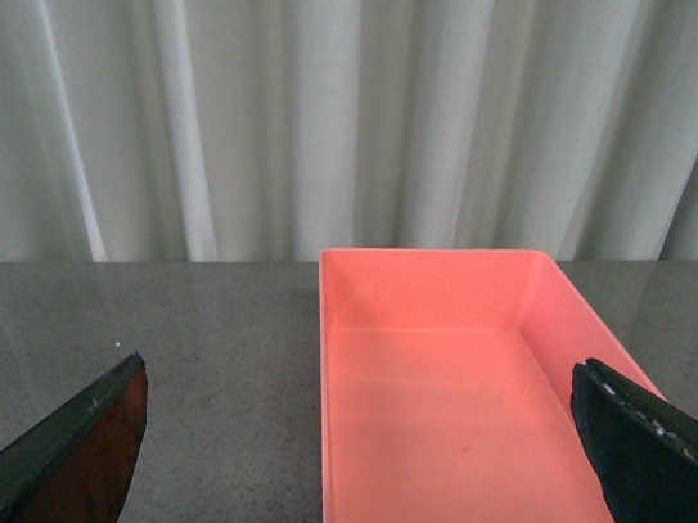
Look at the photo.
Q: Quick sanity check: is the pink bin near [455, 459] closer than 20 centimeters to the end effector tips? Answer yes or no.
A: no
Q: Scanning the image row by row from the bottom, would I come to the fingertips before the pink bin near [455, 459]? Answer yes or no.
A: no
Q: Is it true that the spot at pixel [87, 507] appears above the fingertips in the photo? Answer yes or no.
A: no
